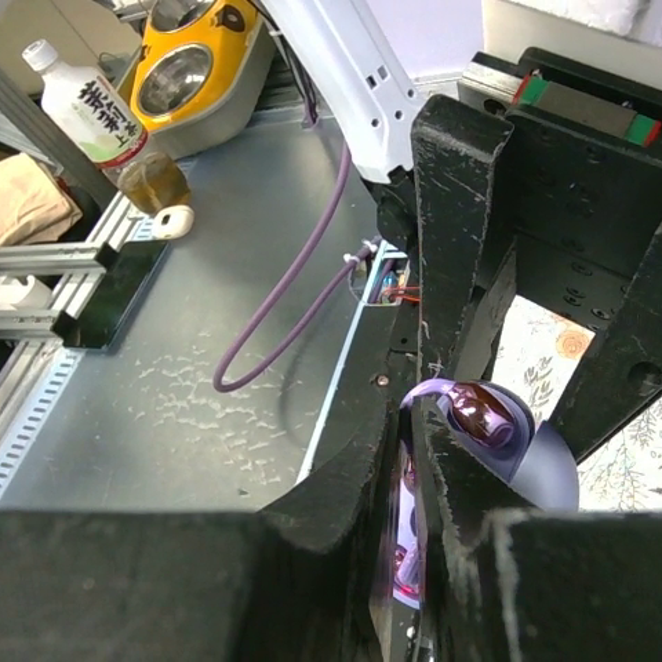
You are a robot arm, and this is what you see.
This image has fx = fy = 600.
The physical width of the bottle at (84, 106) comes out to 71 millimetres.
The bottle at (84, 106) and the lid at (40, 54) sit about 61 millimetres from each other.
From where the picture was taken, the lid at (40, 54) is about 614 millimetres away.
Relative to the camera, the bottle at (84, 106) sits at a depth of 643 millimetres.
